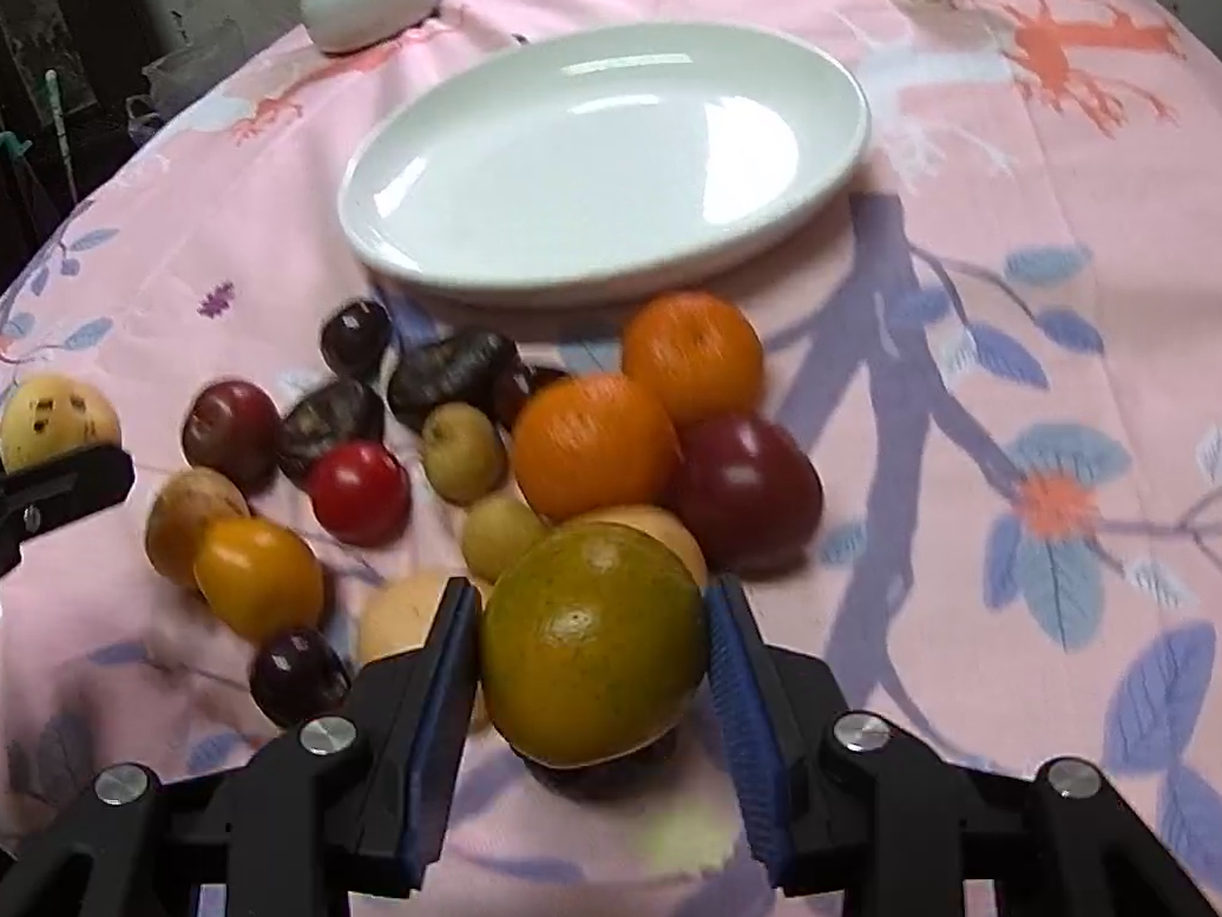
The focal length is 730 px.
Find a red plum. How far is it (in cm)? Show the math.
Location: (744, 488)
Edge pixels: (696, 423), (798, 562)
Span in the image = √((798 - 696)² + (562 - 423)²) = 172 px
Actual span ≈ 4.6 cm
Distance = focal length · actual span / span in the image = 730 · 4.6 / 172 = 19.5 cm
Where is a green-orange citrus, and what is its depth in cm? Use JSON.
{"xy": [593, 643], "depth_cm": 10.5}
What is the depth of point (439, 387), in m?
0.239
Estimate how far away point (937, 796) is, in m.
0.061
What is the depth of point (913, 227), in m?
0.273
